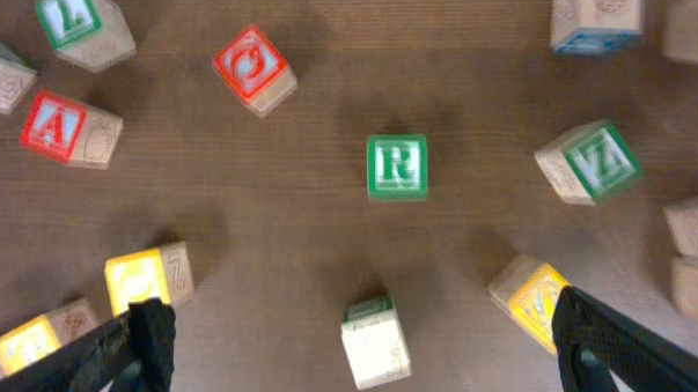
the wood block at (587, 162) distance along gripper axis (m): 0.106
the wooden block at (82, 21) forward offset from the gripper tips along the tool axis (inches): 5.9
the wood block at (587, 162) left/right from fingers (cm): right 12.1
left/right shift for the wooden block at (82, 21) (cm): left 14.7
